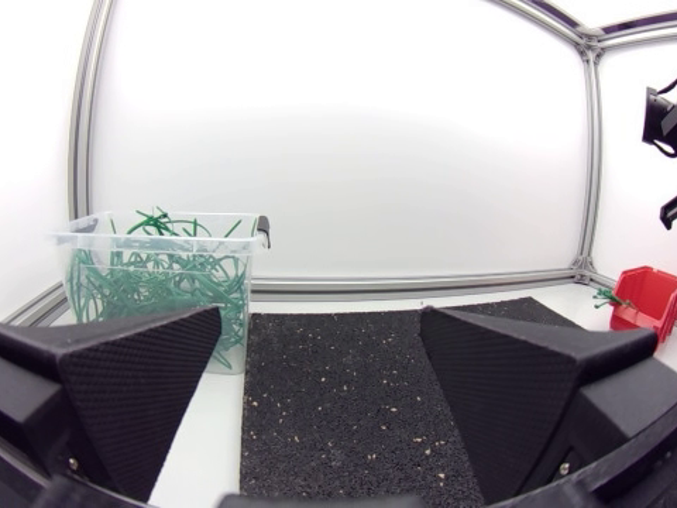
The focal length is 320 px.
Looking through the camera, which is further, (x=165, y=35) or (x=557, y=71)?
(x=557, y=71)

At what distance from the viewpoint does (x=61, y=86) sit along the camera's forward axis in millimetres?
349

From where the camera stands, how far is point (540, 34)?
0.62 m

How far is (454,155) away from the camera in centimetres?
65.1

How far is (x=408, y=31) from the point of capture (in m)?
0.55

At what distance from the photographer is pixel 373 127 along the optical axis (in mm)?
597

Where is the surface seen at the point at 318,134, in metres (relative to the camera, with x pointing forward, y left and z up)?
(0.577, 0.038, 0.226)

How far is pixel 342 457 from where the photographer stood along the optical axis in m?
0.24

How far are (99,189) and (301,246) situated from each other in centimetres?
43.9

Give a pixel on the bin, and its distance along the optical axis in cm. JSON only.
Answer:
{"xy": [164, 275], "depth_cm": 30.2}

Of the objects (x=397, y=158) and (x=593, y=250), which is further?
(x=593, y=250)

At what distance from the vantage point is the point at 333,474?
0.22 m

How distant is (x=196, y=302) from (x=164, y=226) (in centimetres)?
16.7

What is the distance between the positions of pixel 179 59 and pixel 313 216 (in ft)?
1.36

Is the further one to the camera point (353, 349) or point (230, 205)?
point (230, 205)

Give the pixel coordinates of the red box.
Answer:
(650, 298)

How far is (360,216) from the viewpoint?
0.64 meters

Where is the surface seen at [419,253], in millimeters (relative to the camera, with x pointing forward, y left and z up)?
(694, -180, 0)

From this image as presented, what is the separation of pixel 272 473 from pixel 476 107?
2.486 ft
